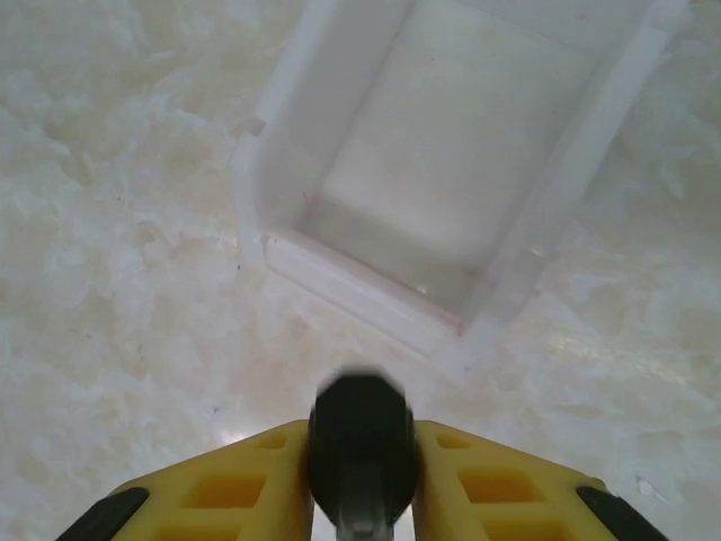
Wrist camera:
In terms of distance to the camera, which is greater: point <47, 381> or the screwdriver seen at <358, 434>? Point <47, 381> is further.
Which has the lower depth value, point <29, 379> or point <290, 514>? Going with point <290, 514>.
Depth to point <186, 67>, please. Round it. Close to 26 cm.
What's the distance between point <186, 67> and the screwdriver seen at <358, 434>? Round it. Estimated: 26 cm.
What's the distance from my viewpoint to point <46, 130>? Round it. Depth: 28 cm.
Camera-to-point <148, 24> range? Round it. About 26 cm from the camera.
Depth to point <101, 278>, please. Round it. Depth: 27 cm.
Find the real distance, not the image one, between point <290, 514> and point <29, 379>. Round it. I'd say 30 cm.
